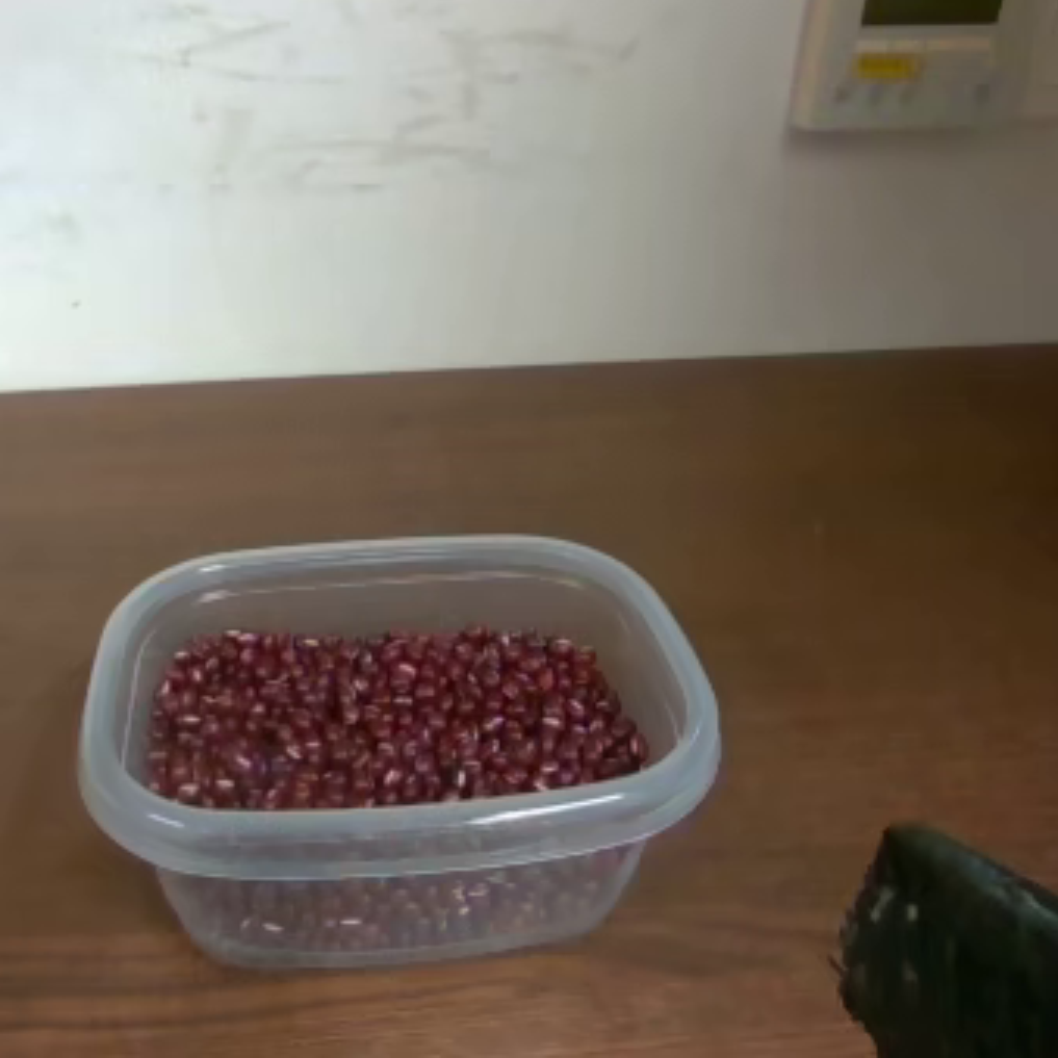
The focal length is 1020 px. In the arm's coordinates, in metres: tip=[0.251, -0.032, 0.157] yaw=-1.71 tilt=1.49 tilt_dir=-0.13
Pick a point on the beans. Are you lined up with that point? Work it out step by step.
Beans: at (391, 719)
Spot straight below the gripper: below the image
Error right in the image: about -0.001 m
Error up in the image: about 0.157 m
Image right, in the arm's axes = (cos(yaw), sin(yaw)) = (cos(-1.71), sin(-1.71)) = (-0.139, -0.990)
Image up, in the arm's axes = (-sin(yaw), cos(yaw)) = (0.990, -0.139)
Move = error right * image right + error up * image up = -0.001 * (-0.139, -0.990) + 0.157 * (0.990, -0.139) = (0.156, -0.021) m
Goal = tip + move = (0.251, -0.032) + (0.156, -0.021) = (0.407, -0.053) m
Length of the move = sqrt(0.156^2 + (-0.021)^2) = 0.157 m
Lined up (within 0.02 m)? 0.157 >= 0.02, so no
